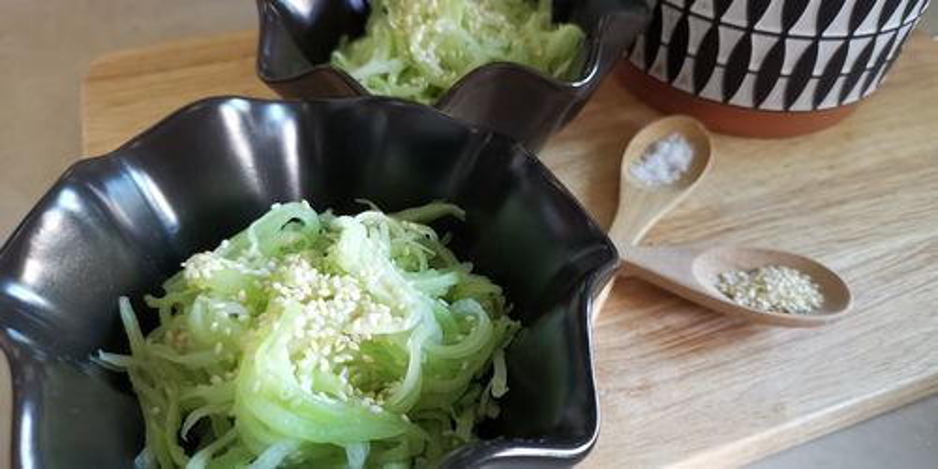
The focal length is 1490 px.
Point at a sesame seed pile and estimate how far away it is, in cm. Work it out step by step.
Position in the image: (771, 289)
Opposite edges: (717, 282), (822, 297)
Size in the image = √((822 − 717)² + (297 − 282)²) = 106 px
Physical size ≈ 3.2 cm
Distance = focal length × physical size / size in the image = 1490 × 3.2 / 106 = 45.0 cm
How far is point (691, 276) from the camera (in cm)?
44.6
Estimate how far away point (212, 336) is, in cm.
38.0
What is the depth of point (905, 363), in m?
0.44
